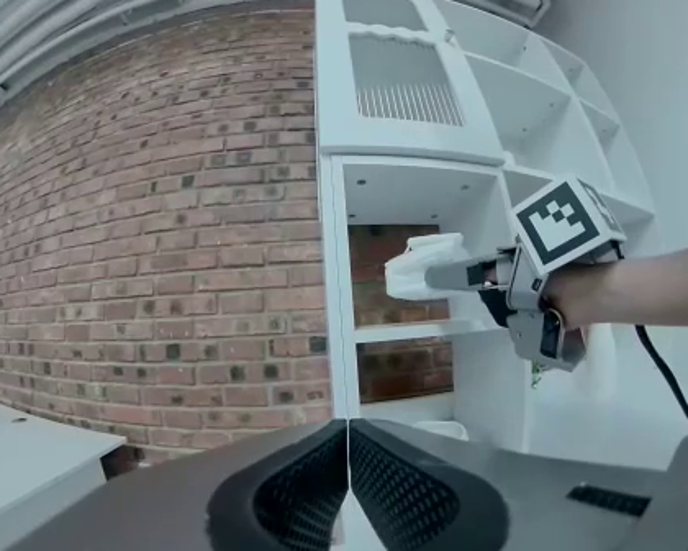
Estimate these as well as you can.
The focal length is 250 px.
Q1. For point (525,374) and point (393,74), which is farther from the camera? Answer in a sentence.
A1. Point (393,74) is farther.

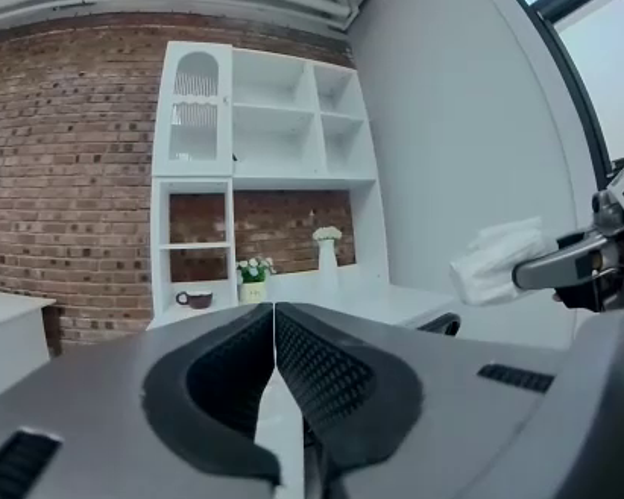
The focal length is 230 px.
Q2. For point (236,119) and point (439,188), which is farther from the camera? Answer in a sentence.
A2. Point (439,188) is farther.

